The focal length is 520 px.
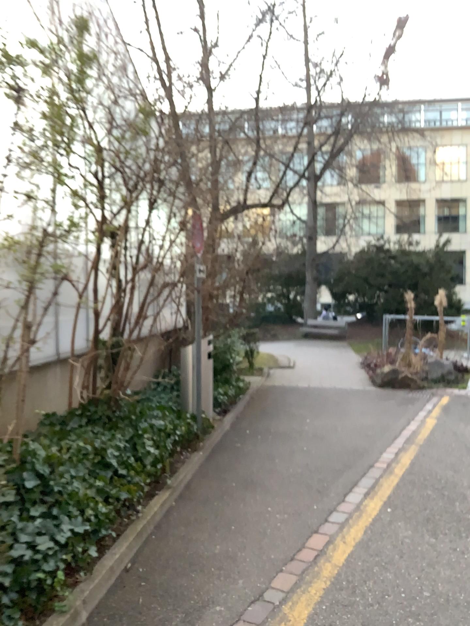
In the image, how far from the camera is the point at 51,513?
2.71m

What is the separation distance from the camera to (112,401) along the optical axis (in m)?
4.65

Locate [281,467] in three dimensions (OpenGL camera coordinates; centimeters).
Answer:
(41, -140, -456)

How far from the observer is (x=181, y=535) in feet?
10.7

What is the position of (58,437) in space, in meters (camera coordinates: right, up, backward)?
(-1.27, -0.96, -3.81)

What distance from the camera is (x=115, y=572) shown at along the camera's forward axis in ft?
9.09

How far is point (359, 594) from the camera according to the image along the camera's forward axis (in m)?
2.68

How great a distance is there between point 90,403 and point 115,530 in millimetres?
1551

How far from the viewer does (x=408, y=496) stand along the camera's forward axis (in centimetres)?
394

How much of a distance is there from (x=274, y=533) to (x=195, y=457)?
1437mm

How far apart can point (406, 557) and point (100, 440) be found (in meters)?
2.21

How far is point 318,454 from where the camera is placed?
4867 mm

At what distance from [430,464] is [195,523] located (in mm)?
2280

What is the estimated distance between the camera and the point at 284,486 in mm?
4125

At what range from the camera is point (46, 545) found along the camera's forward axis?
2.49 meters

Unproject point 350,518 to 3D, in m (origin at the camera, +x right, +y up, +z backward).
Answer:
(0.79, -1.45, -3.58)
